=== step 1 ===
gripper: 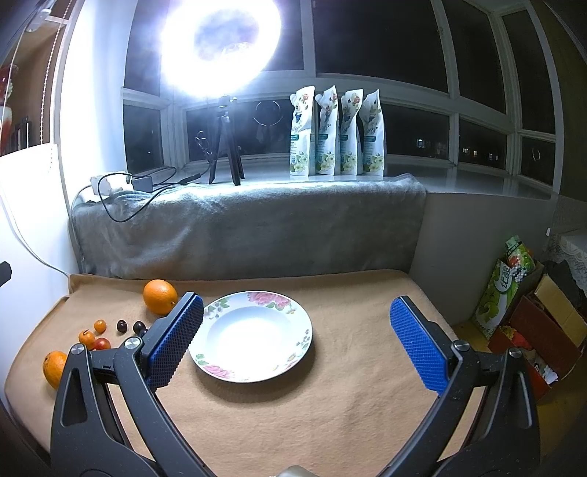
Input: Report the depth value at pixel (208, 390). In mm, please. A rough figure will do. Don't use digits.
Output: two hundred twenty-four millimetres
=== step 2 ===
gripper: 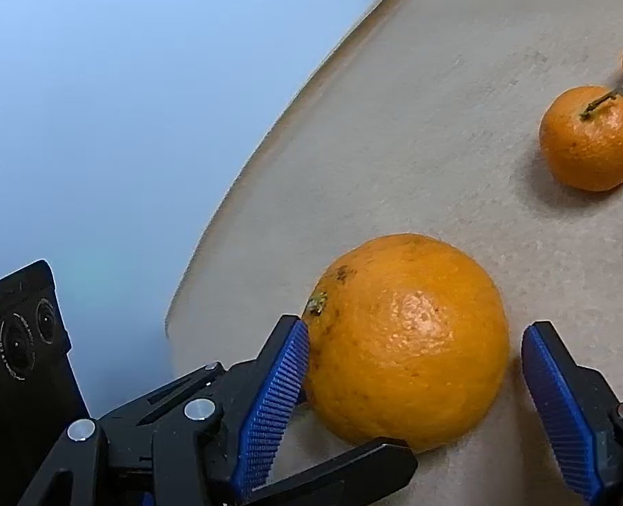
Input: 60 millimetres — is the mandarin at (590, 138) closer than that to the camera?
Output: no
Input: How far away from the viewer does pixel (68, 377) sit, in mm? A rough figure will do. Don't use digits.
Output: one hundred fifty-nine millimetres
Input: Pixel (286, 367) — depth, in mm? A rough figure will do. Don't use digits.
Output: one hundred five millimetres
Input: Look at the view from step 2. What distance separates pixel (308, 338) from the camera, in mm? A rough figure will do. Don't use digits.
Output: one hundred twenty-three millimetres
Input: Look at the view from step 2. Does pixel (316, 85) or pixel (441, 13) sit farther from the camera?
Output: pixel (316, 85)
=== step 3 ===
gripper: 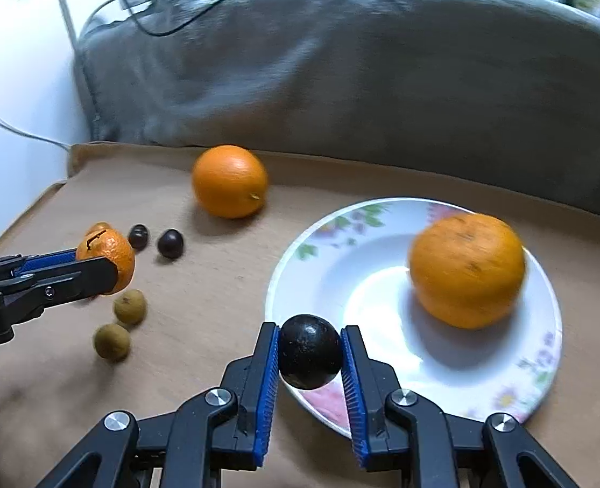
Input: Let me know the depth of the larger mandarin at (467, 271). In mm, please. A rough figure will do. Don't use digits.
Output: one hundred fifty-six millimetres
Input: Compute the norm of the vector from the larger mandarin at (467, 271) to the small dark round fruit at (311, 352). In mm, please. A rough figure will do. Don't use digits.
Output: one hundred millimetres
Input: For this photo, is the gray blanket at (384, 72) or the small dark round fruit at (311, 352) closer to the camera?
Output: the small dark round fruit
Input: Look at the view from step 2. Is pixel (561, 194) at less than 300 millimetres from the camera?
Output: yes
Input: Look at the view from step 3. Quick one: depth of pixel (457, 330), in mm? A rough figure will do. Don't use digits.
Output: one hundred eighty-seven millimetres
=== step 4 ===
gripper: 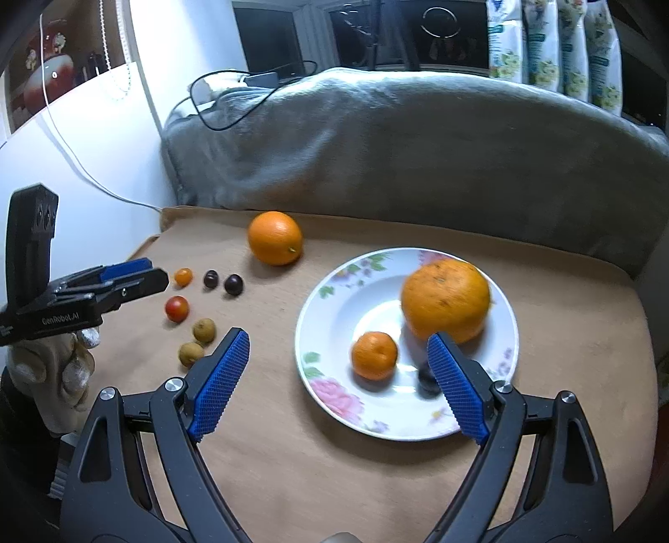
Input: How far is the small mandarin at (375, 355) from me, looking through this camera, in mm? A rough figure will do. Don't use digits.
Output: one hundred seventy-six millimetres
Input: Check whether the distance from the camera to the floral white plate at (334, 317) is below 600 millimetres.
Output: yes
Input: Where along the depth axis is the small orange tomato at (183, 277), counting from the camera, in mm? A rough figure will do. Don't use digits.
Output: three hundred twenty-one millimetres
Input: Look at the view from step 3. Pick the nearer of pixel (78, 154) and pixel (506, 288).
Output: pixel (506, 288)
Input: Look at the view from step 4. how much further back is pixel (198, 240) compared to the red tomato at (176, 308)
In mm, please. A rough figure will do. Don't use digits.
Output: one hundred thirty-two millimetres
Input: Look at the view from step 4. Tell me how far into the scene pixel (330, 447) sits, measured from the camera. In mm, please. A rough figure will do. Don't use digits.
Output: one hundred fifty-five millimetres
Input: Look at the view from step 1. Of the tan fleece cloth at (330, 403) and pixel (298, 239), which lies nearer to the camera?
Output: the tan fleece cloth at (330, 403)
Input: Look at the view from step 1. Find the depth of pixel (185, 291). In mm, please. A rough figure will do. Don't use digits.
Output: four hundred nine millimetres
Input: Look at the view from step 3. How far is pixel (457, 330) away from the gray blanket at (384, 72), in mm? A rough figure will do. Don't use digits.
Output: one hundred ninety-seven millimetres
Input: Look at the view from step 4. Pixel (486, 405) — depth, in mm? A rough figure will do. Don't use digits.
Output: sixty-one millimetres
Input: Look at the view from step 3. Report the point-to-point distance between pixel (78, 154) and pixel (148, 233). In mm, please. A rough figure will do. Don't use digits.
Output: two hundred seventy-nine millimetres
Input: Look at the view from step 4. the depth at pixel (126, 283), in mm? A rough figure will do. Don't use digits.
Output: one hundred thirty-eight millimetres
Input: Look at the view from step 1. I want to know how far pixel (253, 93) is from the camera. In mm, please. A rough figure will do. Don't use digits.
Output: nine hundred fifty-five millimetres
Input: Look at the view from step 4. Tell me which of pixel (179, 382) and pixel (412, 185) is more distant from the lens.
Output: pixel (412, 185)
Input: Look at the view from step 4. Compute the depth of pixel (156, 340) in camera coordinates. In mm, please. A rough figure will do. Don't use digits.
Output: two hundred fifty-eight millimetres
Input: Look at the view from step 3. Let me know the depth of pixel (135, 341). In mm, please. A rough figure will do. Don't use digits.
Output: two hundred eighteen millimetres
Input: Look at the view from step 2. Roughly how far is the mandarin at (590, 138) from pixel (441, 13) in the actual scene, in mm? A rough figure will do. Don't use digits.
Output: one hundred sixty-six millimetres
